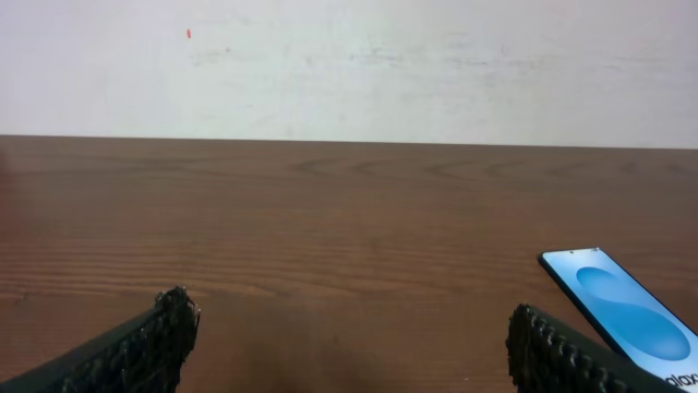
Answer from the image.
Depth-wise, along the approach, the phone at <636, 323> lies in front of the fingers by 150 mm.
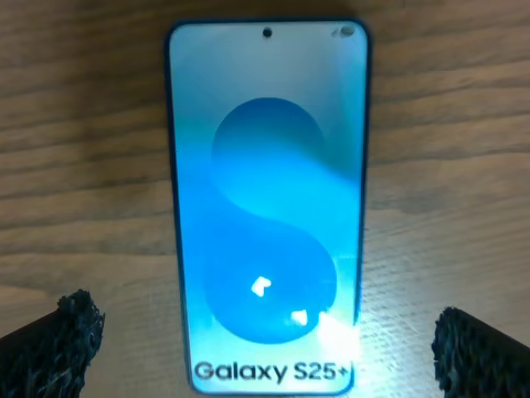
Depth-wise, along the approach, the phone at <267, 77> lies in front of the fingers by 70 mm.
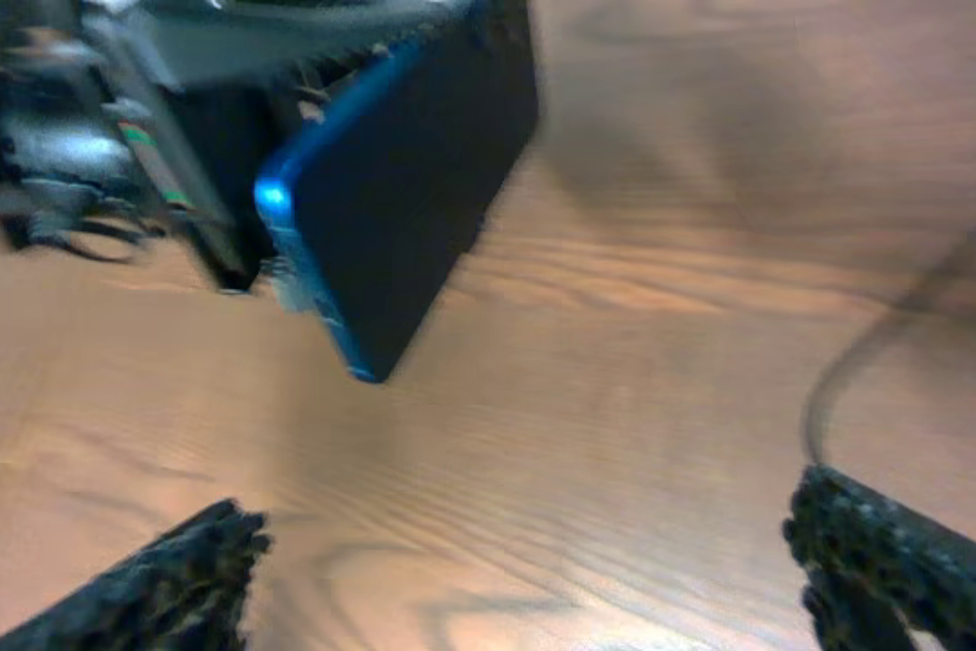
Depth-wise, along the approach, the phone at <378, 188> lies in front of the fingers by 86 mm.
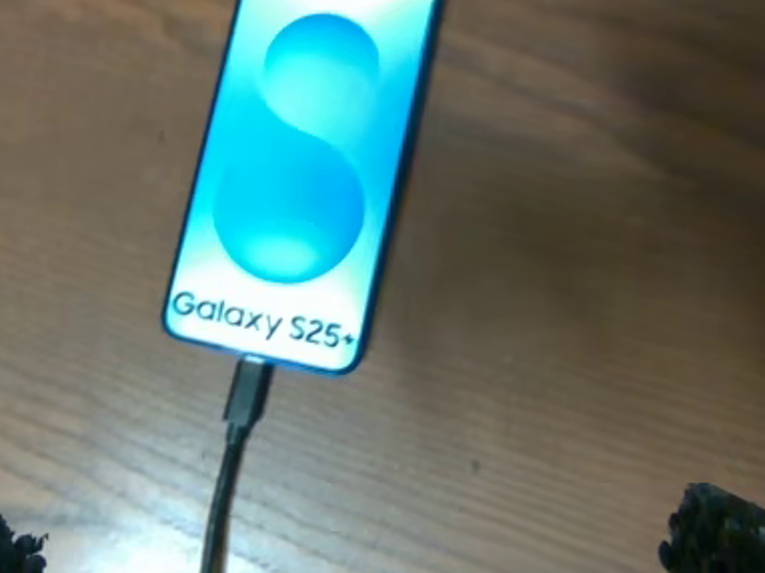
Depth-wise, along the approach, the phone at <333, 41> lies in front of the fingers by 189 mm.
